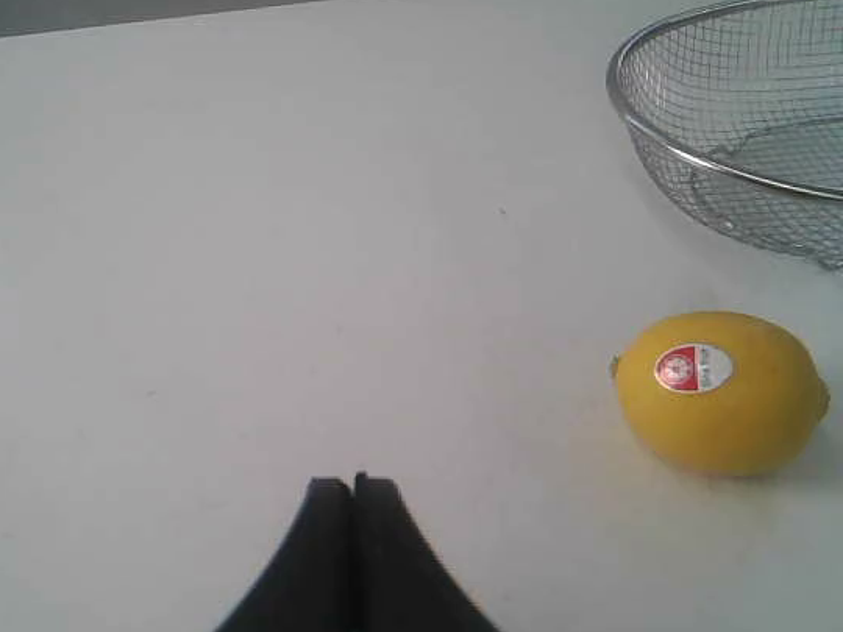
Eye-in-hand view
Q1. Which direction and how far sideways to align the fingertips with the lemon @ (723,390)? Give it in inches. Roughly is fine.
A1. 5 in to the right

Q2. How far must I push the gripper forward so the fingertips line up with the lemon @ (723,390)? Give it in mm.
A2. 118 mm

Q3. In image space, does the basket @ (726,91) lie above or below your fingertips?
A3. Above

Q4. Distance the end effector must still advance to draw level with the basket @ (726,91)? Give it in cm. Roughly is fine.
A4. 36 cm

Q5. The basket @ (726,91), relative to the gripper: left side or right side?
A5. Right

